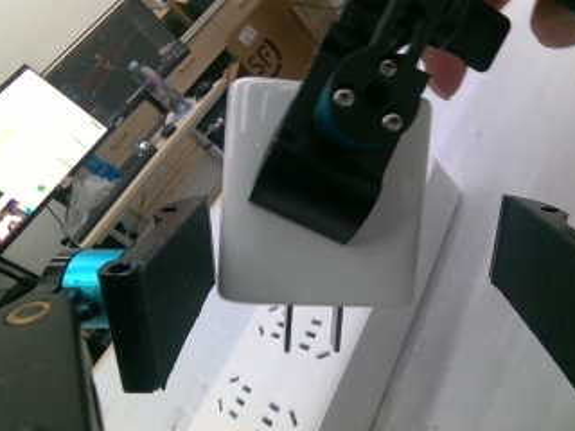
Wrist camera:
the power strip seen at column 315, row 378 camera range	168 millimeters
the surface at column 266, row 67 depth	2554 millimeters
the surface at column 245, row 266 or the surface at column 101, row 103 farther away	the surface at column 101, row 103
